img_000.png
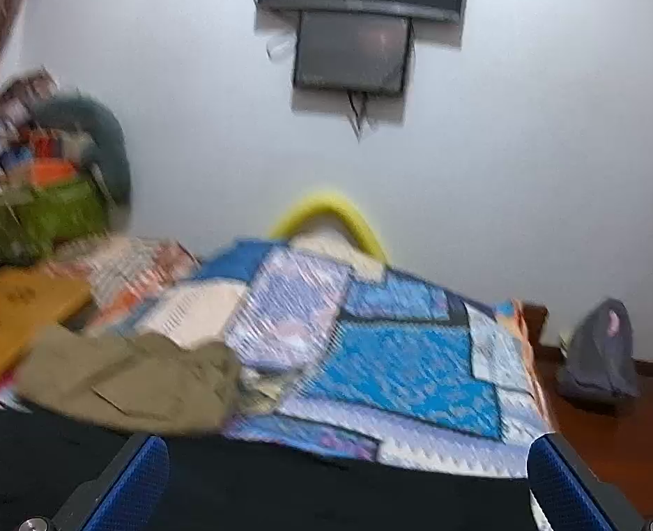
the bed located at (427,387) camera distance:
0.53 m
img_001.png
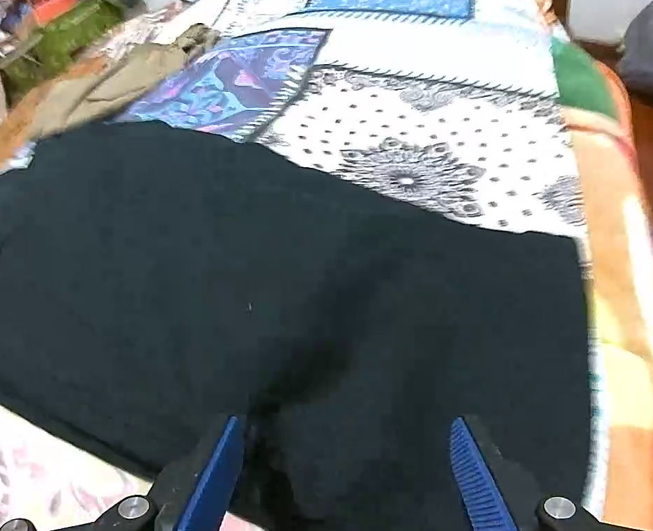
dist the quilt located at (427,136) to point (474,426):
0.27 m
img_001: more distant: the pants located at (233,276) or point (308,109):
point (308,109)
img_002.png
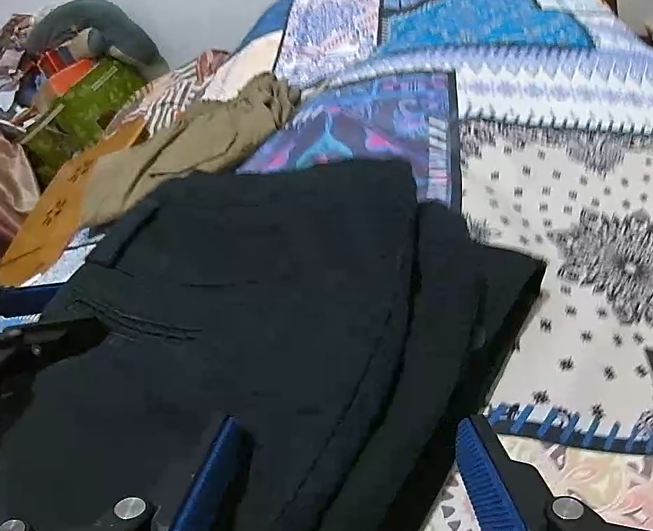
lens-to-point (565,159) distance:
0.27 m
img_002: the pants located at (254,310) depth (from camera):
0.16 m
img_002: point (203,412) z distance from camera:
0.14 m
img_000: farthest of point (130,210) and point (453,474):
point (130,210)
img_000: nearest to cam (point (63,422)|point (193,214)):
point (63,422)
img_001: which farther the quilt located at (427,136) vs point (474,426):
the quilt located at (427,136)
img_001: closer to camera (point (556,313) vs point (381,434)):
point (381,434)
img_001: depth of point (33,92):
0.92 m
